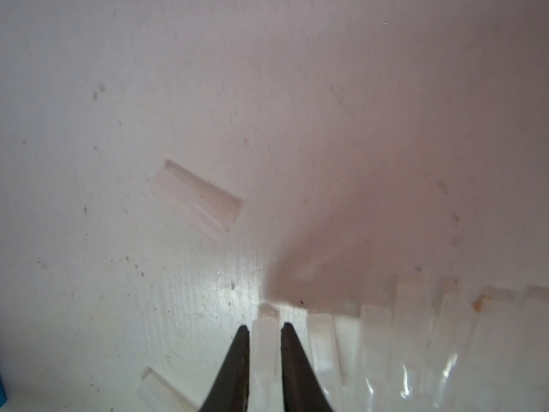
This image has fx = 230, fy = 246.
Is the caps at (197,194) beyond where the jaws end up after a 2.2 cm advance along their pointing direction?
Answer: Yes
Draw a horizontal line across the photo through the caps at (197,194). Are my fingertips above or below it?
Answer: Below
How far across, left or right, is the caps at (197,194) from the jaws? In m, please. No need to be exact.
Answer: Left 0.03 m
